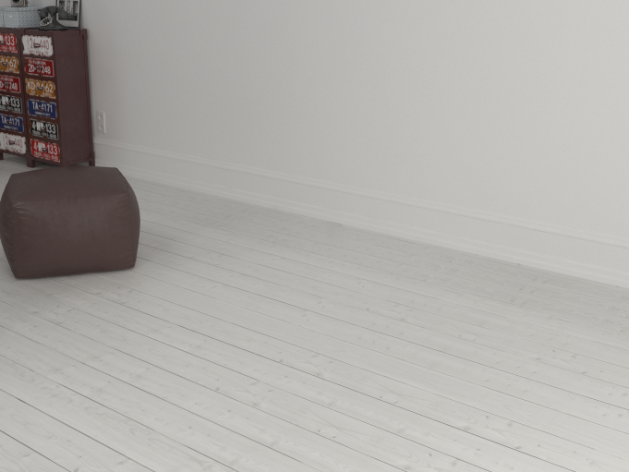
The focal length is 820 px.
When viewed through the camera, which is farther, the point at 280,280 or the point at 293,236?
the point at 293,236

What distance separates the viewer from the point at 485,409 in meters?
2.58

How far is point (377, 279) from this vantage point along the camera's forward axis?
11.9ft

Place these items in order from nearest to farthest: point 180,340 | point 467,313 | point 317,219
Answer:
point 180,340
point 467,313
point 317,219

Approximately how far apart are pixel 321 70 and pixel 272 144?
0.54 m

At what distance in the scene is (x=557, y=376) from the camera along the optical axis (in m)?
2.81

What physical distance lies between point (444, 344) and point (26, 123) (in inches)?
142

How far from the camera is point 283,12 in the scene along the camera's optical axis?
431cm

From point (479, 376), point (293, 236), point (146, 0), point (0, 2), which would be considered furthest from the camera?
point (0, 2)

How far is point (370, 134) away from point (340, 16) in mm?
613

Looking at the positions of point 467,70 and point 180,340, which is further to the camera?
point 467,70

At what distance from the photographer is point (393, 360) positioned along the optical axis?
2883mm

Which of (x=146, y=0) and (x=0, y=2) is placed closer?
(x=146, y=0)

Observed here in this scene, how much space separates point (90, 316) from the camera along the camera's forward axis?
10.4 ft

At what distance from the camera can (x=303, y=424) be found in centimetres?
247

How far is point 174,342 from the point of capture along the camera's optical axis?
9.75 feet

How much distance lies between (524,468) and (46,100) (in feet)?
13.2

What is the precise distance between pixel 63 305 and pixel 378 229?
5.60 feet

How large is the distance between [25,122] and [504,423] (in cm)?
408

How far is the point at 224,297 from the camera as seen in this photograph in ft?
11.1

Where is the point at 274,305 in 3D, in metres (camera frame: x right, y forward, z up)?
(-0.16, 3.32, -0.28)

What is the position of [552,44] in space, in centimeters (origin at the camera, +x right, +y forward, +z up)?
(101, 354, 81)

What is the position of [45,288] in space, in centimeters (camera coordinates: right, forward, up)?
(-114, 343, -22)
